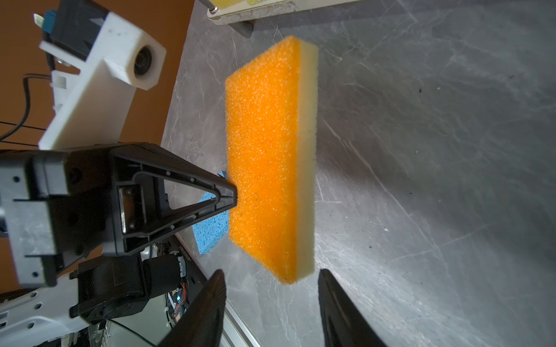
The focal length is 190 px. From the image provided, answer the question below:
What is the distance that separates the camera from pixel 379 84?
194mm

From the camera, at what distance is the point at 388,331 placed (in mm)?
171

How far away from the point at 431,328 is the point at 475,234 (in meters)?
0.077

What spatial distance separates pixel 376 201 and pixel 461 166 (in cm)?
6.7

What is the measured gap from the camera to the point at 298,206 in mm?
100

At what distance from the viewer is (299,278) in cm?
10.3

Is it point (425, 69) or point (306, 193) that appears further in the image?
point (425, 69)

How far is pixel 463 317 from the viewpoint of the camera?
0.143m

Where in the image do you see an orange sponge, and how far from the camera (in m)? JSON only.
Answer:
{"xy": [265, 156], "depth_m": 0.115}

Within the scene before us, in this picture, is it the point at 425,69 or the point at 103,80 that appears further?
the point at 425,69

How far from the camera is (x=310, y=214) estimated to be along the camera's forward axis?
10.3 centimetres

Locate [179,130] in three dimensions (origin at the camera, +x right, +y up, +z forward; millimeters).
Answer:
(-218, 82, 460)

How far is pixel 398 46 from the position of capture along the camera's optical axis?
186 millimetres

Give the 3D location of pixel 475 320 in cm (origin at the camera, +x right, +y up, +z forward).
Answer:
(14.6, -10.2, 14.0)

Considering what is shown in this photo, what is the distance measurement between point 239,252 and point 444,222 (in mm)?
246

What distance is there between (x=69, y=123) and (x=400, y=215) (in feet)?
0.808

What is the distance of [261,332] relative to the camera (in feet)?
0.841

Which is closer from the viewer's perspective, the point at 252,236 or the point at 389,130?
the point at 252,236
